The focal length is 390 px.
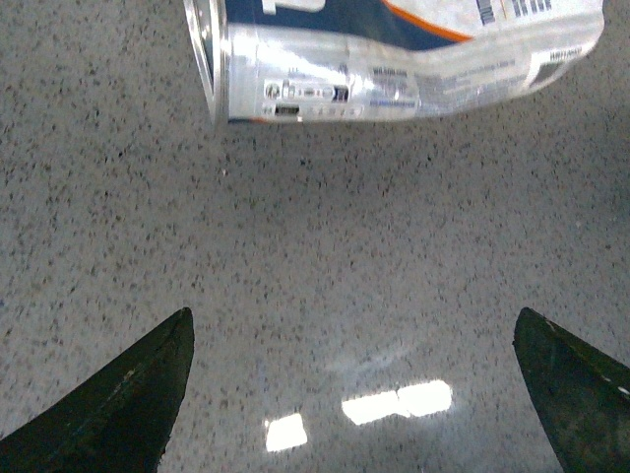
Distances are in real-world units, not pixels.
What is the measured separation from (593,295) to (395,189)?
0.550 ft

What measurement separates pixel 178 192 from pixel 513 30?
17.6 centimetres

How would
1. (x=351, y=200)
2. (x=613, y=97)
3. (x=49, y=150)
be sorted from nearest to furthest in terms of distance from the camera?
(x=49, y=150) < (x=351, y=200) < (x=613, y=97)

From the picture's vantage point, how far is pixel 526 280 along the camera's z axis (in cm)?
25.7

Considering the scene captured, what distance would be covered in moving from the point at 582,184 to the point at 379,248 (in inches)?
6.42

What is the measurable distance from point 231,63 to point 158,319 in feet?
0.405

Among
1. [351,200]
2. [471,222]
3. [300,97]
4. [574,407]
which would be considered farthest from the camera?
[471,222]

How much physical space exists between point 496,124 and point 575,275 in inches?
4.63

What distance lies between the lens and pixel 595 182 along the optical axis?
0.277 metres

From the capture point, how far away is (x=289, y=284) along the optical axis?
212mm

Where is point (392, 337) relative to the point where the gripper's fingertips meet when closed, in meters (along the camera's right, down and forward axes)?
(0.036, 0.034, 0.126)

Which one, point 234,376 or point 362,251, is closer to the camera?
point 234,376

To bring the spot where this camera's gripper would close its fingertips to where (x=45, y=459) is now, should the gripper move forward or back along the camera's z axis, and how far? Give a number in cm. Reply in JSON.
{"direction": "back", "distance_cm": 4.6}

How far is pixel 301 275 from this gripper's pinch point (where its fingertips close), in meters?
0.114

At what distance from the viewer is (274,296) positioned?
0.209 meters

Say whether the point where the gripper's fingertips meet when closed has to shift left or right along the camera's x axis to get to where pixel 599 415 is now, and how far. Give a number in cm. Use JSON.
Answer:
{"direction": "right", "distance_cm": 4.6}

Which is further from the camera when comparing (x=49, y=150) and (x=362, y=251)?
(x=362, y=251)

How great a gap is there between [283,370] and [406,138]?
0.495ft

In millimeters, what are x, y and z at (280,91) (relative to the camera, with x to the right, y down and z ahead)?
(-14, -61, 158)

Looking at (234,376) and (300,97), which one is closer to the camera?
(300,97)

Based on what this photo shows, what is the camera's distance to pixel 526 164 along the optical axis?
0.260 meters

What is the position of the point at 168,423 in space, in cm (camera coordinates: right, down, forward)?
(-3.2, 4.0, 8.7)

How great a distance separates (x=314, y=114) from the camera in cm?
17.0

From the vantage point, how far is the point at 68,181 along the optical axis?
18.4 centimetres

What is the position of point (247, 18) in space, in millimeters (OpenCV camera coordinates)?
(-25, -83, 145)

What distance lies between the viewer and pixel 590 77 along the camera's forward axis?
0.917 feet

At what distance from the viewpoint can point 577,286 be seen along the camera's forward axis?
269mm
